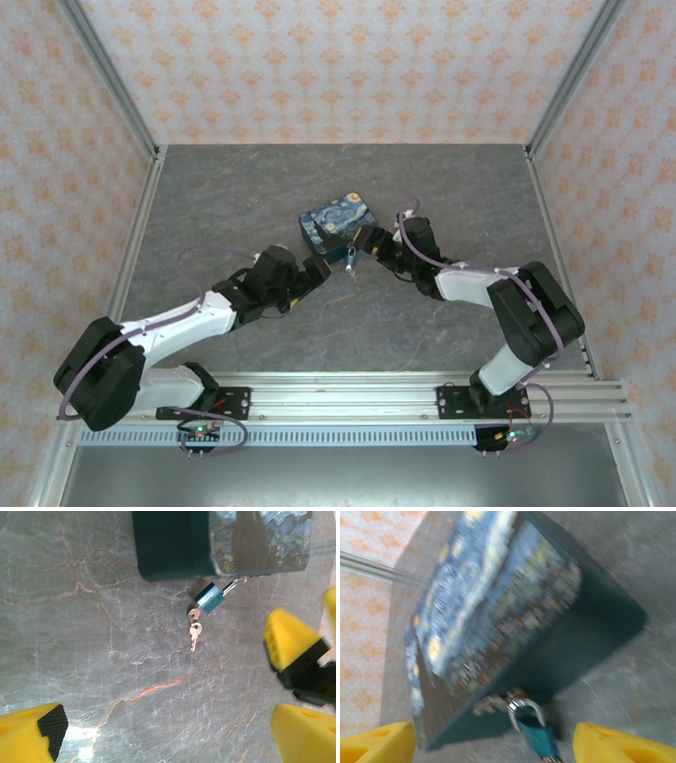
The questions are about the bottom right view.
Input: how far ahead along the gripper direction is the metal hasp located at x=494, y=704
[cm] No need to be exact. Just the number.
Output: 4
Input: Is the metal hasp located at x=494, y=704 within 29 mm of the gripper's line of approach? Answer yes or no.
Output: yes
